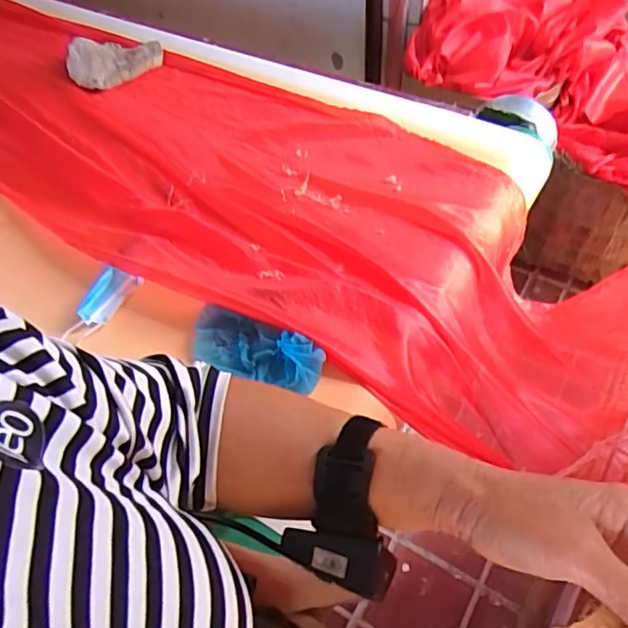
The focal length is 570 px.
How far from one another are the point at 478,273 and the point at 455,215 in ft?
0.345

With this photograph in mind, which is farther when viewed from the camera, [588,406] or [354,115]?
[354,115]

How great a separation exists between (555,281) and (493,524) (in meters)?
1.536

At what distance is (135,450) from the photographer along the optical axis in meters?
0.311

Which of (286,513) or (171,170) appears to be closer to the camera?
(286,513)

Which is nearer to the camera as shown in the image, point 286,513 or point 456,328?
point 286,513

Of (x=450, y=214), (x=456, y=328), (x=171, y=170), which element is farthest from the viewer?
(x=171, y=170)

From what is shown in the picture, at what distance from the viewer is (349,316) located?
0.813 metres

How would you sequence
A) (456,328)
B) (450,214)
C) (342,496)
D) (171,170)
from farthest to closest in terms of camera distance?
(171,170), (450,214), (456,328), (342,496)

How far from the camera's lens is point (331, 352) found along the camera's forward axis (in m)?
0.775

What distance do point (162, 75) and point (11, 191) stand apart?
1.366 ft

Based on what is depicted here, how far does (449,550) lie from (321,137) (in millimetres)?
902

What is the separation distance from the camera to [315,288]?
0.840m

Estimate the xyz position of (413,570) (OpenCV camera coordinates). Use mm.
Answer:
(220, 566, 1266)

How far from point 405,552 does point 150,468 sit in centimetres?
108.5

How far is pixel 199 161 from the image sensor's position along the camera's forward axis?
1.048m

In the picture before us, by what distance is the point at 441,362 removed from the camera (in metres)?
0.851

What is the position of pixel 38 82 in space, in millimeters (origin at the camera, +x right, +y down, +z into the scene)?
(-600, -503, 1246)

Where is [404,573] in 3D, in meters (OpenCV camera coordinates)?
(0.200, 0.575, 1.268)

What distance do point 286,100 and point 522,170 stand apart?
1.563ft

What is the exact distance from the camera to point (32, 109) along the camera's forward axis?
1.177 m

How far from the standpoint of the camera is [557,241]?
156.3 centimetres

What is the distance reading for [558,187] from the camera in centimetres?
146.8
